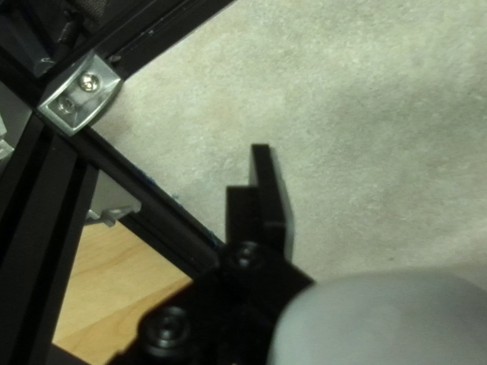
Q: Compared to 4 centimeters, is the silver bracket at (81, 92) wider? Yes or no?
A: No
Q: Sanity check: how long is the silver bracket at (81, 92) really? A rough figure will do. Reply in plain English.
A: Maybe 3 centimeters.
Q: How far is the silver bracket at (81, 92) from where the picture was taken? A rough figure will do. Reply in plain English.
A: Close to 23 centimeters.
